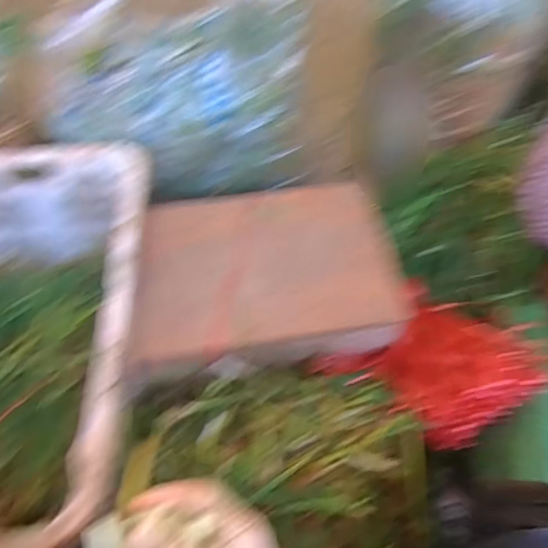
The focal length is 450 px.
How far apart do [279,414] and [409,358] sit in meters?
0.25

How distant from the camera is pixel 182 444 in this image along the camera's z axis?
685 mm

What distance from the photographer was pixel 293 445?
633 mm

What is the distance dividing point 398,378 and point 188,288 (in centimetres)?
38.3

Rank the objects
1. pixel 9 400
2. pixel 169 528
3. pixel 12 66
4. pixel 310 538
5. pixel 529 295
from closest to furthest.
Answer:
pixel 169 528 → pixel 310 538 → pixel 9 400 → pixel 529 295 → pixel 12 66

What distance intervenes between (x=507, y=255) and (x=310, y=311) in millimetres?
398

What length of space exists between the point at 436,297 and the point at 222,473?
1.872 ft

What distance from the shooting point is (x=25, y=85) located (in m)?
0.93

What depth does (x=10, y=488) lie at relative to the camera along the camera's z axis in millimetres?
641

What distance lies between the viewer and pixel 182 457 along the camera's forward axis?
25.89 inches

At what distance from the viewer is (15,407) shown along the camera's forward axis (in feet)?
2.38

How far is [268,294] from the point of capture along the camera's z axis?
754 millimetres

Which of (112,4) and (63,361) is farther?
(112,4)

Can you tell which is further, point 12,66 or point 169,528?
point 12,66

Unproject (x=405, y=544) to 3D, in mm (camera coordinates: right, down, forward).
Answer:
(187, 383, 632)

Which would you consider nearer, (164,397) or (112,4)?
(164,397)

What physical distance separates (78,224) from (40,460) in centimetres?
57.0

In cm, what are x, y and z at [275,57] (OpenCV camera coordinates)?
(0.4, -43.0, 88.6)

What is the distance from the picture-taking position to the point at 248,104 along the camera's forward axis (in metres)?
0.91

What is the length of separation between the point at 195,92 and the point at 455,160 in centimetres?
57.2

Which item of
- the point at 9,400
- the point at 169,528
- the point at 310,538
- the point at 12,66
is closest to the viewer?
the point at 169,528

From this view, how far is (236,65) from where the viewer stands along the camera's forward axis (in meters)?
0.90

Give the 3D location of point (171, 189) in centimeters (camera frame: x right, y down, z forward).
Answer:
(-23.4, -19.3, 102.2)
